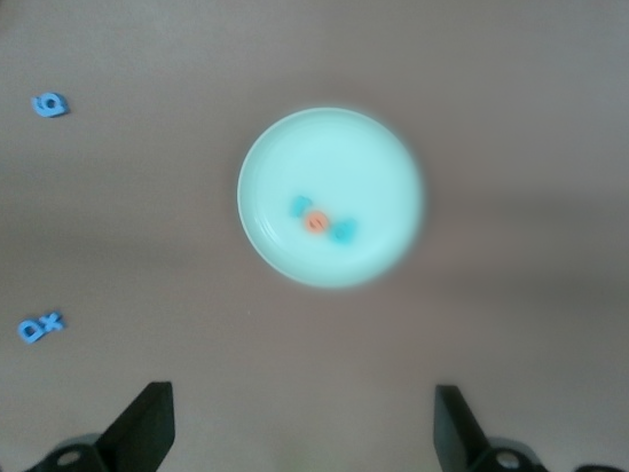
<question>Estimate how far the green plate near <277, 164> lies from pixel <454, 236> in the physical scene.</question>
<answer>~8.5 inches</answer>
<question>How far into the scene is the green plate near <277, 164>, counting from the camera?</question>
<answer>~19.3 inches</answer>
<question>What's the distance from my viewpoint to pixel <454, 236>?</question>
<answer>~19.6 inches</answer>
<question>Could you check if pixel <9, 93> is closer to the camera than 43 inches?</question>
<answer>yes</answer>
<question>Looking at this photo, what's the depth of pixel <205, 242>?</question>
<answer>~21.3 inches</answer>
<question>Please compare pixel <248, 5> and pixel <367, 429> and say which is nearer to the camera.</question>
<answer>pixel <248, 5></answer>
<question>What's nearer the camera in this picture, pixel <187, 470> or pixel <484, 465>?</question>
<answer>pixel <484, 465></answer>
